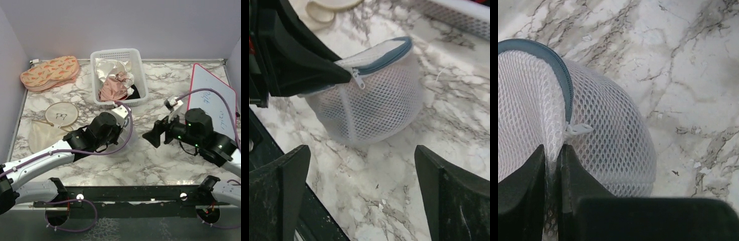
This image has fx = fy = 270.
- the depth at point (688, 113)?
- approximately 0.325 meters
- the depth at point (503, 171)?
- approximately 0.165 meters
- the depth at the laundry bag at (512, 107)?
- approximately 0.157 meters
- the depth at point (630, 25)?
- approximately 0.326 meters
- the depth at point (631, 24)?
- approximately 0.326 meters
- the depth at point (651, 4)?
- approximately 0.334 meters
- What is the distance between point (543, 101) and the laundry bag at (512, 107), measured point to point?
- approximately 0.034 meters
